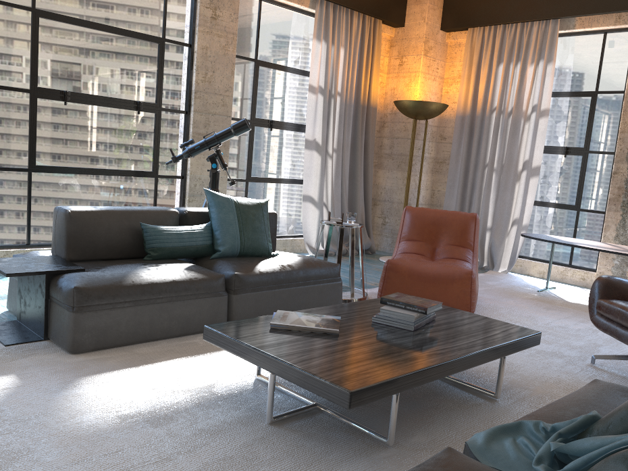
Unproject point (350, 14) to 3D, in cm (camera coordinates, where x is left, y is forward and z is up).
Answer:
(-42, 692, 254)

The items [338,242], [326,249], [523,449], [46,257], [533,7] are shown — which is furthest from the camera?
[533,7]

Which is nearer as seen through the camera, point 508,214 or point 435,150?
point 508,214

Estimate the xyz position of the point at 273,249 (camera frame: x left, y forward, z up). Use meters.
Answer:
(0.32, 4.62, -0.11)

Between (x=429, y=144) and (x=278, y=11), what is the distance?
2555 mm

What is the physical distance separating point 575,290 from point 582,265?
1.80 feet

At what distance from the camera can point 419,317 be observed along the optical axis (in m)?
2.97

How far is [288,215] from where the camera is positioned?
693cm

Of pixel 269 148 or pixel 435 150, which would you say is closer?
pixel 269 148

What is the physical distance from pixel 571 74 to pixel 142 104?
4553 mm

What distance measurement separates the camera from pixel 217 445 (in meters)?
2.24

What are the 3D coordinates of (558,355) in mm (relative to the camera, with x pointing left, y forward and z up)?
(-1555, 3809, -760)

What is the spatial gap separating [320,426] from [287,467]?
0.38m

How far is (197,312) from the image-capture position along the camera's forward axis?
11.7 ft

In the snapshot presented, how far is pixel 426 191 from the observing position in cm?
776

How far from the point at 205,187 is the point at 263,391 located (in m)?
3.52

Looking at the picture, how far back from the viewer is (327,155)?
684 cm

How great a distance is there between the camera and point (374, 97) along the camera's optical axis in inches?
288

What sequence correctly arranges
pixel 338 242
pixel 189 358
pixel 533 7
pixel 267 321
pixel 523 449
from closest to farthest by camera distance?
pixel 523 449, pixel 267 321, pixel 189 358, pixel 338 242, pixel 533 7

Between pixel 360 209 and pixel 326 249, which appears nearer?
pixel 326 249

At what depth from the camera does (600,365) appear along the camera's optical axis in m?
3.70

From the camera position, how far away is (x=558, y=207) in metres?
6.71

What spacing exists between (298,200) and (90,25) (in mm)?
2931
